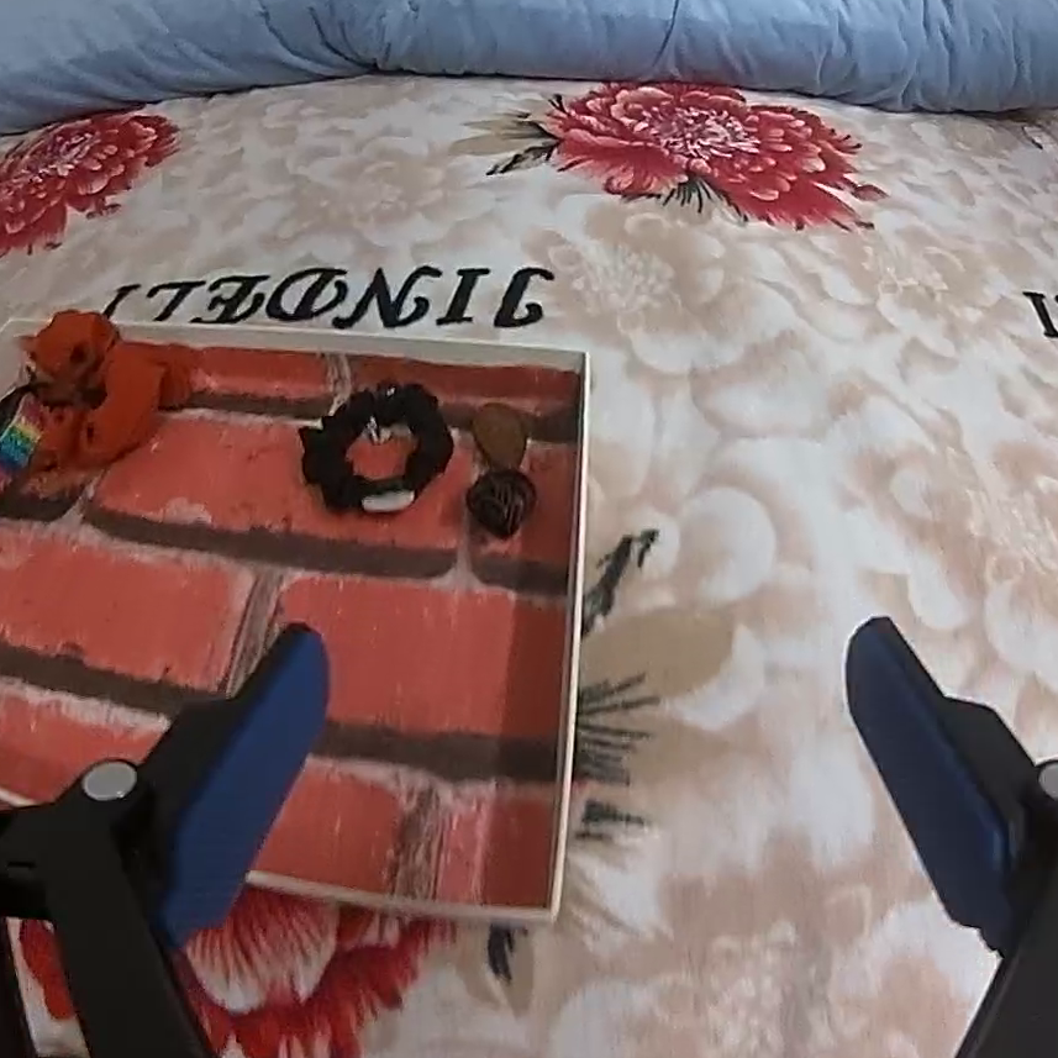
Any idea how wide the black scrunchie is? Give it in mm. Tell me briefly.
Side to side, the width of the black scrunchie is about 64 mm.
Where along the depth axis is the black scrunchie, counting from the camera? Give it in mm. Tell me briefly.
The black scrunchie has a depth from the camera of 335 mm.
